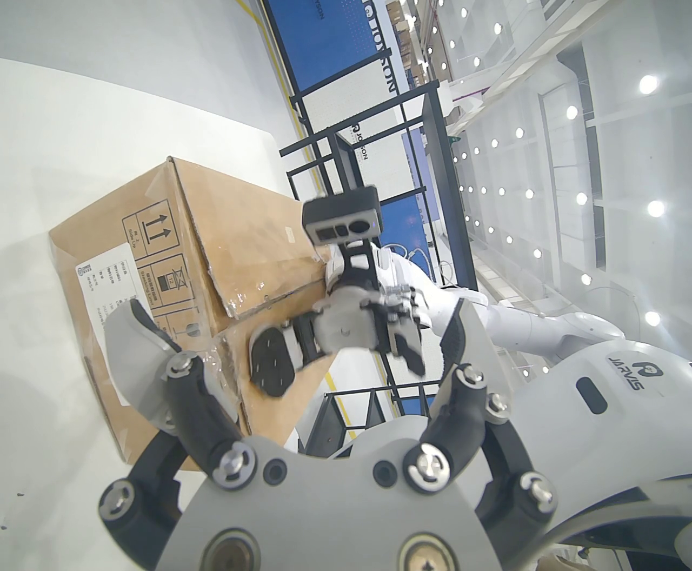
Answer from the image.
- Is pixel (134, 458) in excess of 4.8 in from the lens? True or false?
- True
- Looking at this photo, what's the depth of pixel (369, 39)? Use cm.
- About 238.5 cm from the camera.
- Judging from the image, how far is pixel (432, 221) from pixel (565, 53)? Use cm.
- Roughly 376.6 cm in a straight line.
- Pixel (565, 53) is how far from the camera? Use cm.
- Estimated at 340.6 cm.
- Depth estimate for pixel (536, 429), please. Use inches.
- 14.6 in.
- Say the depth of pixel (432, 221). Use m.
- Estimated at 2.795 m.
